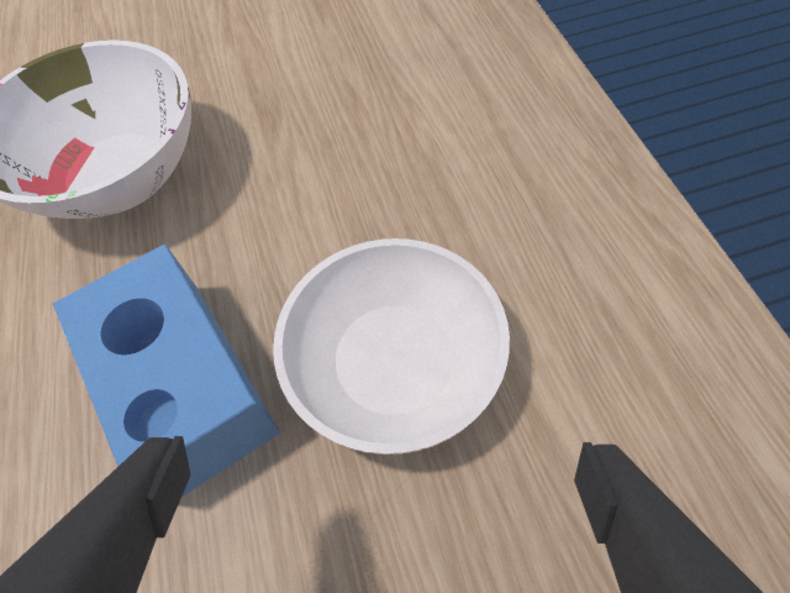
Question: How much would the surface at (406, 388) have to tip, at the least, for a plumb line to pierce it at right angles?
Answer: 0°

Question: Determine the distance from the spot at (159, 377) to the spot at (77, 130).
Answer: 16.6 centimeters

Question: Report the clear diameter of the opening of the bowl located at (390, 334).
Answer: 7.7 centimeters

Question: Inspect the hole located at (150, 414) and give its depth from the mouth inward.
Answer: 0.9 centimeters

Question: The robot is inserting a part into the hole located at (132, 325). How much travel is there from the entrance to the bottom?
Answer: 2.3 centimeters

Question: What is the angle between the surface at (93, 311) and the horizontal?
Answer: 0°

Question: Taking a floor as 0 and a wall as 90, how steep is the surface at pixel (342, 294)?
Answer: 44°

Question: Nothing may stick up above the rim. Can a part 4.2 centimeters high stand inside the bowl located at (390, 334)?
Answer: no

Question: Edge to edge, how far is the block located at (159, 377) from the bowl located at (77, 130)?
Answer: 3.4 centimeters

